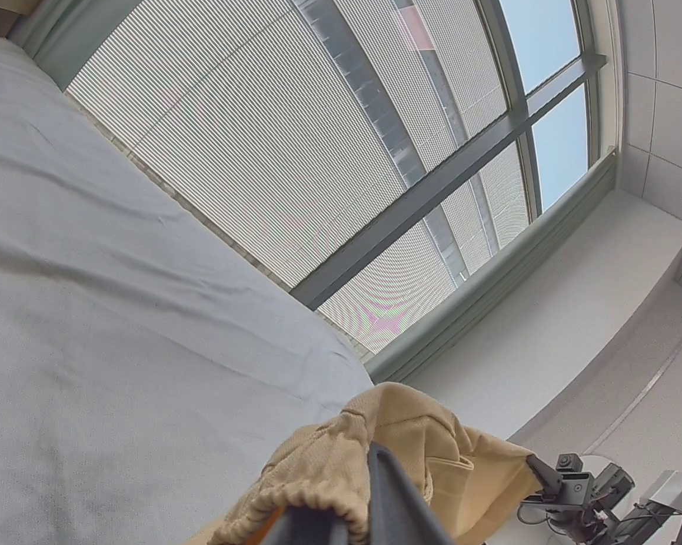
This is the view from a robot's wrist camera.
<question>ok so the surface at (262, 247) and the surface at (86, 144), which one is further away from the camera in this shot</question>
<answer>the surface at (262, 247)</answer>
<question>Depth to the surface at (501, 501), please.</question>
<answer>approx. 0.8 feet</answer>
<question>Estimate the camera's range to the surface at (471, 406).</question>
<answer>approx. 6.1 feet</answer>
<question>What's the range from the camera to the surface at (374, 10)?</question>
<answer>approx. 3.3 feet</answer>
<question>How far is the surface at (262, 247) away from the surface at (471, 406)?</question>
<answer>approx. 5.5 feet</answer>
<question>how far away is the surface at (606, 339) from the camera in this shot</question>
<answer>approx. 5.3 feet</answer>
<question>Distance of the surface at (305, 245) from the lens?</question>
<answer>approx. 4.9 feet</answer>
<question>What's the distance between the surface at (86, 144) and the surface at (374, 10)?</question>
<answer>approx. 3.7 feet</answer>
